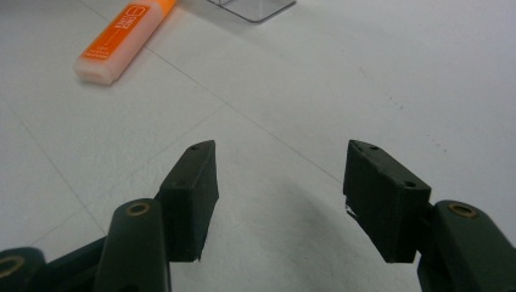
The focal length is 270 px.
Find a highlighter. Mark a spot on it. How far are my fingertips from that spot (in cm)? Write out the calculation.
Where the fingertips would meet: pixel (278, 161), depth ≈ 11.2 cm
Highlighter: pixel (124, 37), depth ≈ 17.8 cm
Ahead = object depth − fingertip depth = 17.8 − 11.2 = 6.6 cm
Right of the fingertips ≈ -9.9 cm
Down from the fingertips ≈ -8.0 cm
Distance = √(ahead² + right² + down²) = √(6.6² + (-9.9)² + (-8.0)²) = 14.3 cm
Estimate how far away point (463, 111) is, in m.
0.164
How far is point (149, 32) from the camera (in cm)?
19.7
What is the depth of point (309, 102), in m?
0.166
